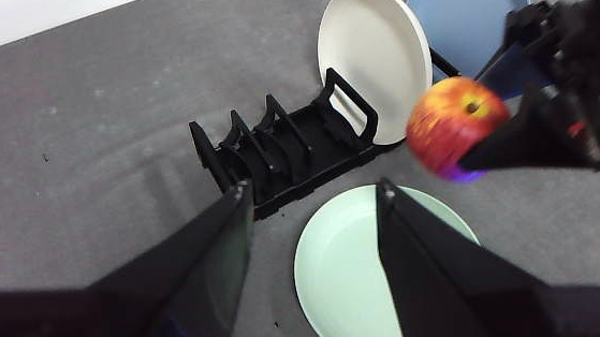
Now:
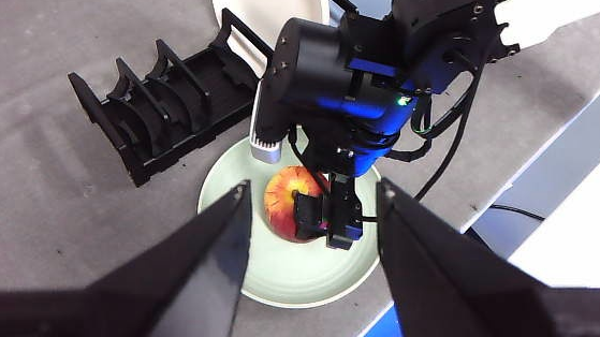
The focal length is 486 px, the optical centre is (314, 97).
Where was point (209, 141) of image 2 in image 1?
[308, 193]
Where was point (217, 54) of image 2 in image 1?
[319, 111]
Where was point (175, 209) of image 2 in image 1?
[272, 258]
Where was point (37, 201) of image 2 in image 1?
[151, 237]
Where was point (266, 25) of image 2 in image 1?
[368, 84]
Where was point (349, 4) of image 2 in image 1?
[451, 69]
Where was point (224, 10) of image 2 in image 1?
[329, 69]
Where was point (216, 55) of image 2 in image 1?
[318, 112]
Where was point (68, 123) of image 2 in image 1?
[183, 167]
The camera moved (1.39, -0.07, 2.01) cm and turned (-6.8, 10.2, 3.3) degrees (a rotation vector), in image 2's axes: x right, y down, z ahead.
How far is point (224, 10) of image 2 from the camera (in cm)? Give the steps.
Same point in image 1: (329, 69)
Lens distortion: small
Without the rotation = (329, 69) rotated by (6.8, -10.2, -3.3) degrees = (238, 11)
Parallax in x = 238 − 224 = 14 px
Pixels from centre = 238 − 314 = -76 px
Depth = (focal length × move right − pixels from centre × move ahead) ÷ parallax = (486 × 1.39 − (-76) × 2.01) ÷ 14 = (675.54 − (-152.76)) ÷ 14 = 828.3 ÷ 14 = 59.2 cm
